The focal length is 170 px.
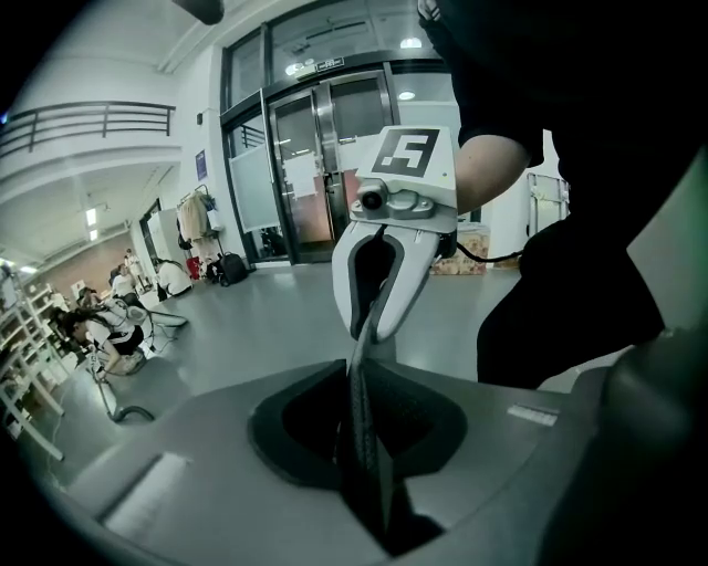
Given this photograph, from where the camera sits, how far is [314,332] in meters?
0.98

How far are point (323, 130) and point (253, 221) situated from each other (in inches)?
57.65

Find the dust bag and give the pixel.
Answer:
[362,370]

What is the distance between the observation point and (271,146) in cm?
151.5

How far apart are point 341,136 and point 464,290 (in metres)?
1.84

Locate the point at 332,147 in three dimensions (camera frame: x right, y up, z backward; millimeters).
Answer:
(-220, 1381, -1452)

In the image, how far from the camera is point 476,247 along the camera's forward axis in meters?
1.22

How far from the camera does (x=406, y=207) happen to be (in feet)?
0.44

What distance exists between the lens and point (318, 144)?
1453 mm

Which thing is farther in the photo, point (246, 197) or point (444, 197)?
point (246, 197)

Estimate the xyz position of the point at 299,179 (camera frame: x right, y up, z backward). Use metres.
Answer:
(-0.615, 1.150, -1.674)

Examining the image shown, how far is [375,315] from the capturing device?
0.412 feet

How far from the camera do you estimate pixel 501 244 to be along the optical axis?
1285 mm

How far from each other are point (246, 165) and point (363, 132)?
1541 mm

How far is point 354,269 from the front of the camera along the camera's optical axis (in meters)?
0.15

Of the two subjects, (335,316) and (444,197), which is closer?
(444,197)

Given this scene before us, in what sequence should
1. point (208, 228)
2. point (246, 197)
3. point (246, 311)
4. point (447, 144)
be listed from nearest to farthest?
point (447, 144)
point (246, 311)
point (208, 228)
point (246, 197)

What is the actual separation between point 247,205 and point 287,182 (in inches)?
28.83
